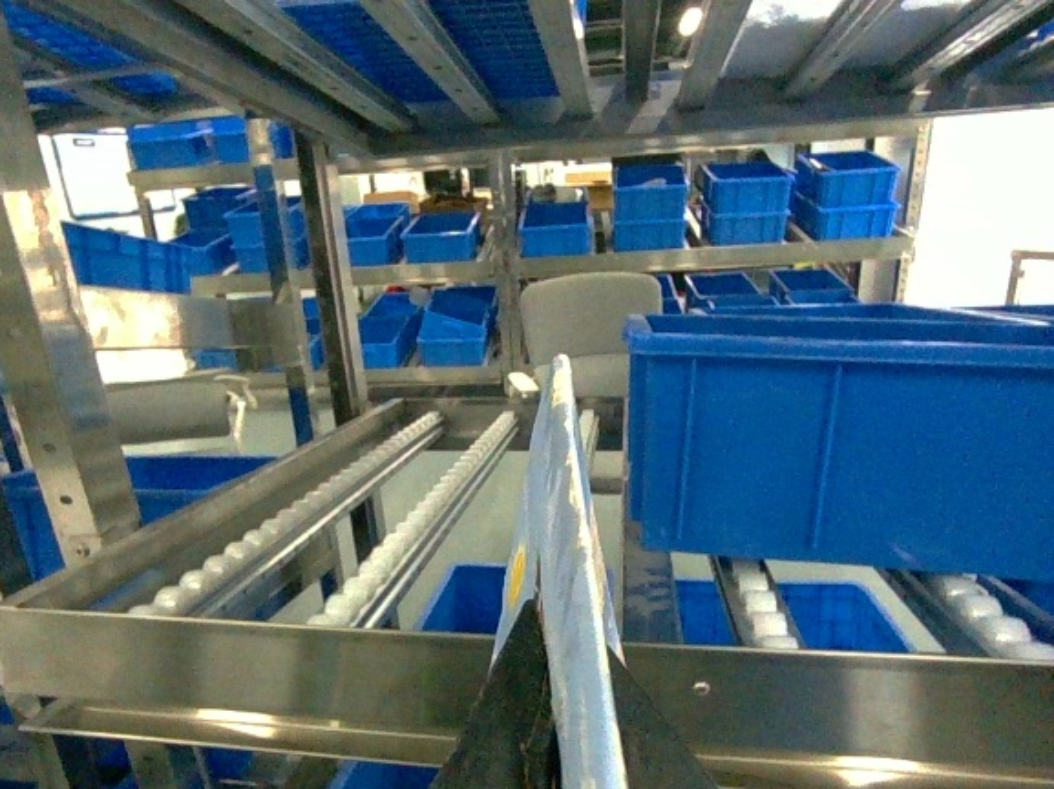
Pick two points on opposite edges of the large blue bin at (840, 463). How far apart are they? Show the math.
Physical span ≈ 17.3 cm
Opposite edges: (835, 562), (848, 339)
Apparent span = √((848 − 835)² + (562 − 339)²) = 223 px
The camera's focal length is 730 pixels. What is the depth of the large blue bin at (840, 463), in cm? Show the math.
Depth = focal length × physical span ÷ apparent span = 730 × 17.3 ÷ 223 = 56.6 cm
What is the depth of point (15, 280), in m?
0.56
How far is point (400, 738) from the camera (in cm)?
51.1
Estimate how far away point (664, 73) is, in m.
1.08
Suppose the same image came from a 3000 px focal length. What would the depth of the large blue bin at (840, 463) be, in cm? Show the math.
Depth = focal length × physical span ÷ apparent span = 3000 × 17.3 ÷ 223 = 232.7 cm
